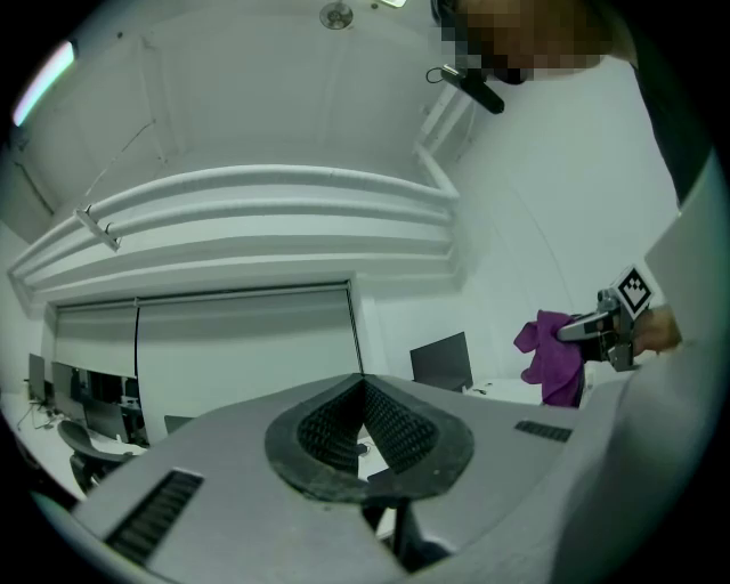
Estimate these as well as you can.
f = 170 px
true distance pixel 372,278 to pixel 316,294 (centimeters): 43.5
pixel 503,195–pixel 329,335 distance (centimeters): 181.6
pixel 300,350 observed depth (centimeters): 109.4
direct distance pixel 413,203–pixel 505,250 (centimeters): 94.4
